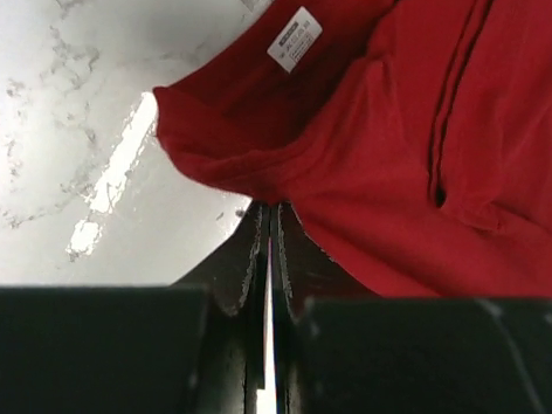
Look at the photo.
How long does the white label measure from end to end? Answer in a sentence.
At its longest, the white label measures roughly 0.026 metres.
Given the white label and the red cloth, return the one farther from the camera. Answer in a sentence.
Checking the white label against the red cloth, the farther from the camera turns out to be the red cloth.
